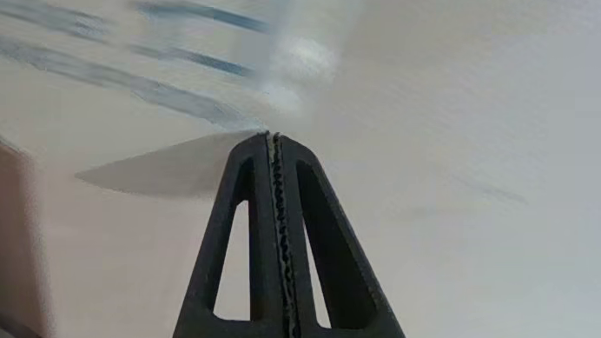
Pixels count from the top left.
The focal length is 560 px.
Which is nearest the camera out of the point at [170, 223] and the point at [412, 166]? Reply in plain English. The point at [170, 223] and the point at [412, 166] differ in depth, and the closer of them is the point at [412, 166].
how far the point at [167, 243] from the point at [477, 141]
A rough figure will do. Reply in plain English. From the point at [167, 243] to the point at [477, 141] it is 0.15 meters.
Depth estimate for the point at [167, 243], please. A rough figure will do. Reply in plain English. Looking through the camera, the point at [167, 243] is about 0.26 meters away.
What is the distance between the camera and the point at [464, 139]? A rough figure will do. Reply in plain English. The distance from the camera to the point at [464, 139] is 0.19 meters.
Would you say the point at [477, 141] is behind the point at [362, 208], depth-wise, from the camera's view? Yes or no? no
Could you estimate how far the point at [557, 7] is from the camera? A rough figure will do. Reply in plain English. The range from the camera to the point at [557, 7] is 0.16 meters.
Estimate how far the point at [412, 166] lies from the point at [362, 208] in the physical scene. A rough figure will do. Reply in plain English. Measured point to point, the point at [362, 208] and the point at [412, 166] are 0.03 meters apart.
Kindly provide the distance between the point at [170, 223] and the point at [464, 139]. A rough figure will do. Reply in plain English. The distance from the point at [170, 223] to the point at [464, 139] is 0.13 meters.
